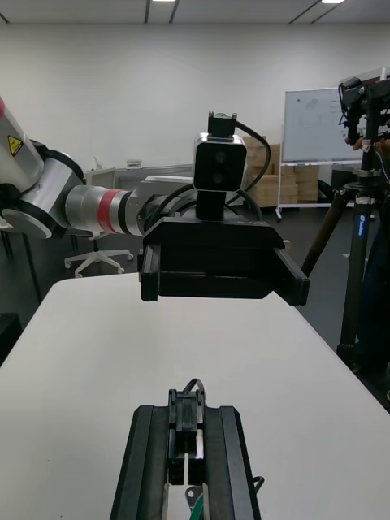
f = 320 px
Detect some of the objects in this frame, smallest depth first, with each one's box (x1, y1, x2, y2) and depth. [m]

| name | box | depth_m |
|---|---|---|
| black tripod | [302, 78, 390, 367] | 0.903 |
| white office chair | [64, 168, 133, 278] | 3.018 |
| whiteboard | [282, 88, 362, 163] | 4.161 |
| cardboard box | [282, 167, 296, 176] | 4.851 |
| cardboard box | [294, 166, 319, 202] | 4.952 |
| cardboard box | [246, 147, 266, 167] | 4.991 |

